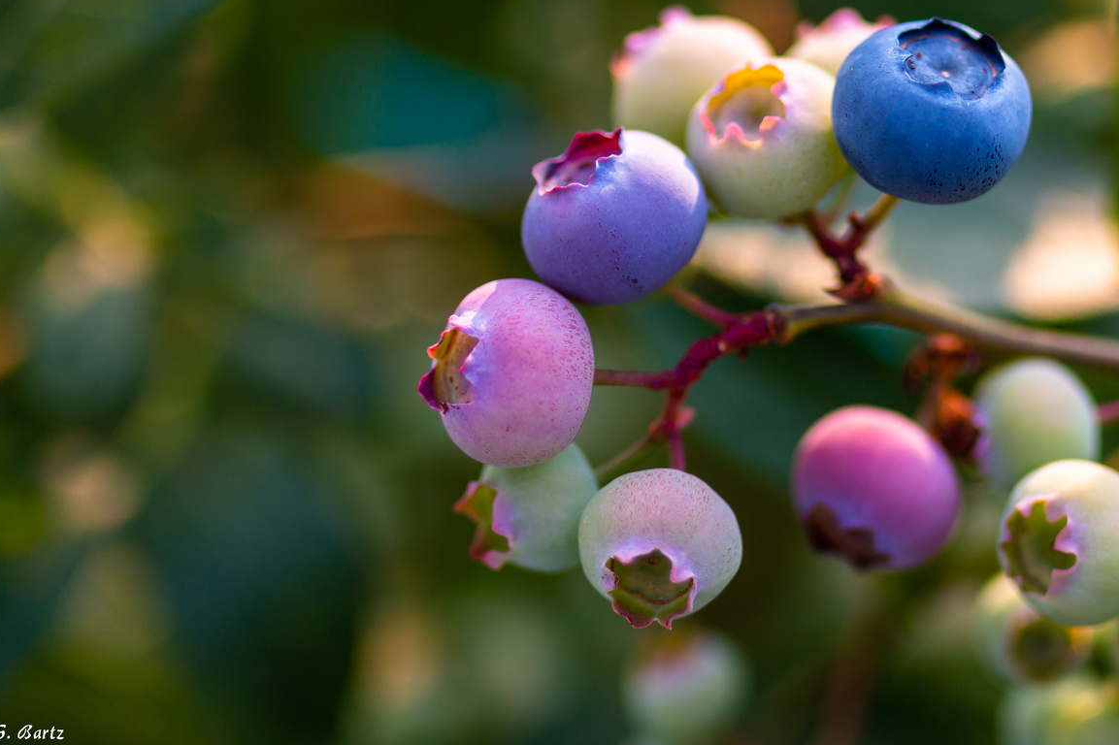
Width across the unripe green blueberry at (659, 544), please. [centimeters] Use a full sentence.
The width of the unripe green blueberry at (659, 544) is 1.1 cm.
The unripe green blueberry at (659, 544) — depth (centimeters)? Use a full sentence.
In this image, the depth of the unripe green blueberry at (659, 544) is roughly 10.4 cm.
